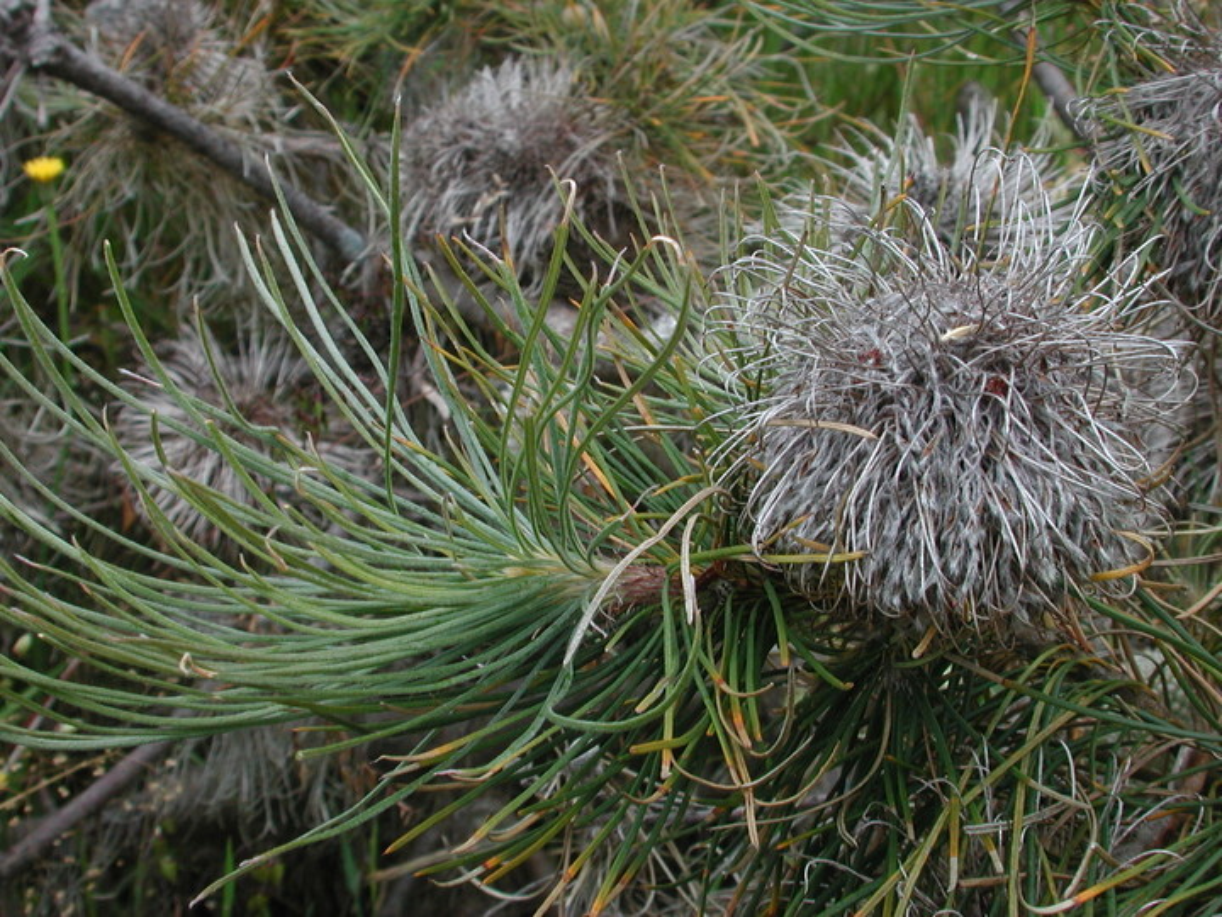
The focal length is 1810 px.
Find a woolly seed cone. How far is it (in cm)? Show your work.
Location: (951, 423)
Endpoints: (737, 304), (1151, 525)
Apparent size = sqrt((1151 - 737)**2 + (525 - 304)**2) = 469 px
Physical size ~ 9.0 cm
Depth = focal length * physical size / apparent size = 1810 * 9.0 / 469 = 34.7 cm
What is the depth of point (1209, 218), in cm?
39.7
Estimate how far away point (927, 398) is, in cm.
34.3
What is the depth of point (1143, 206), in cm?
41.2
